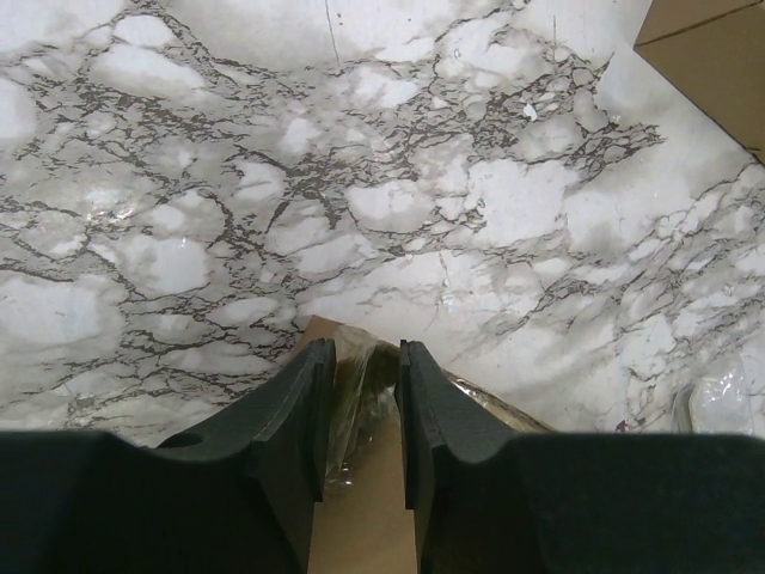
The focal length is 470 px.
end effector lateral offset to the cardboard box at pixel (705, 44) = 155 millimeters to the right
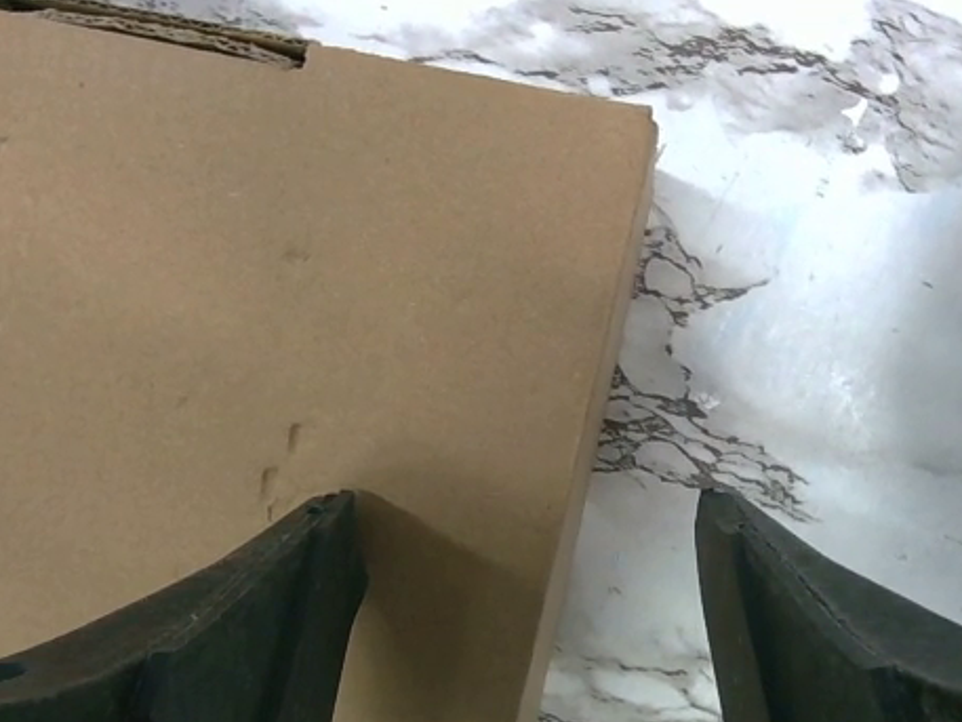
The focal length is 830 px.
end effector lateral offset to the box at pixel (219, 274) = 56 millimeters to the left
